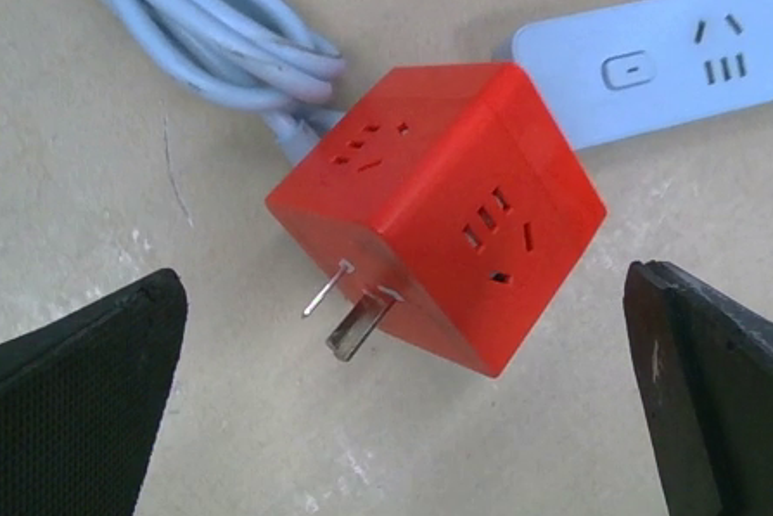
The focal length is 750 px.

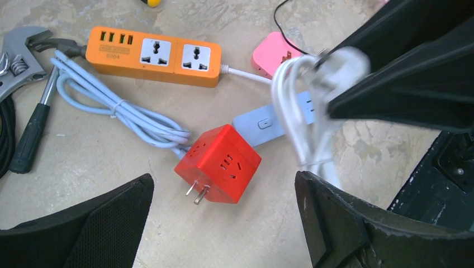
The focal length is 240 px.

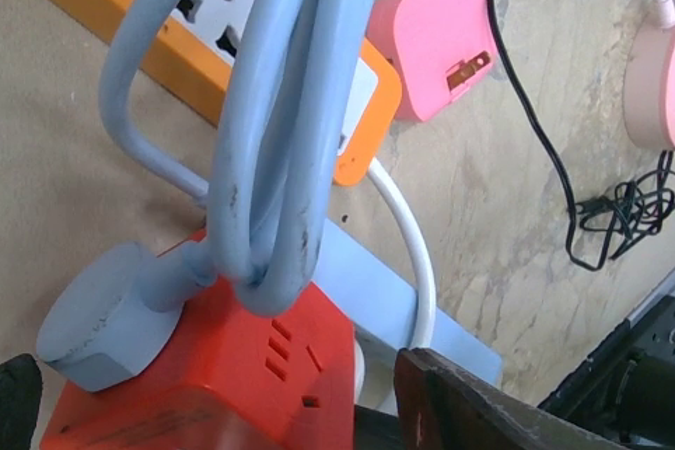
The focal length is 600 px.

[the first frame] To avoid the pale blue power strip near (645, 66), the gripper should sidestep left.
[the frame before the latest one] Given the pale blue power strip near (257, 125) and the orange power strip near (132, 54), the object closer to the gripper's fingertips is the pale blue power strip.
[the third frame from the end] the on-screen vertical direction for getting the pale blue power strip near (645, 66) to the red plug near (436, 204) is down
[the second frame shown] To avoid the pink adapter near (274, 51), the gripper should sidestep left.
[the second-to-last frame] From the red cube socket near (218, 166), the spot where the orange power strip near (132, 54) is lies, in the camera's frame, 0.108m left, 0.127m up and 0.056m forward.
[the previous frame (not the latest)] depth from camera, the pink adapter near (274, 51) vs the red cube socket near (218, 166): farther
